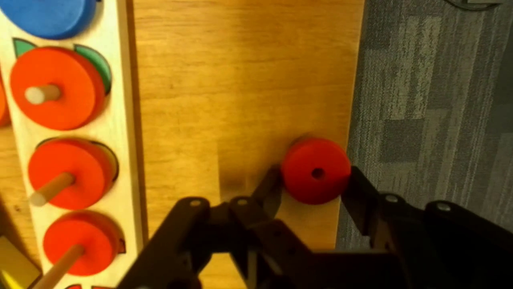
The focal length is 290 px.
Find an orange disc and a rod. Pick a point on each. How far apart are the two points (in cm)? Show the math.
Orange disc: at (316, 166), depth ≈ 14.9 cm
Rod: at (52, 188), depth ≈ 12.8 cm
Offset in the image plane ≈ 11.9 cm
Depth offset = 14.9 − 12.8 = 2.1 cm
Total distance = √(offset in the image plane² + depth offset²) = √(11.9² + 2.1²) = 12.1 cm
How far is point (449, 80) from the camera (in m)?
1.05
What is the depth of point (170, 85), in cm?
15.1
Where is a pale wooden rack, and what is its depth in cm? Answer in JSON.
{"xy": [122, 132], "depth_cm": 14.5}
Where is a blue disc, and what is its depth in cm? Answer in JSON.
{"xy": [50, 16], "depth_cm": 11.8}
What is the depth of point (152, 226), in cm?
17.8
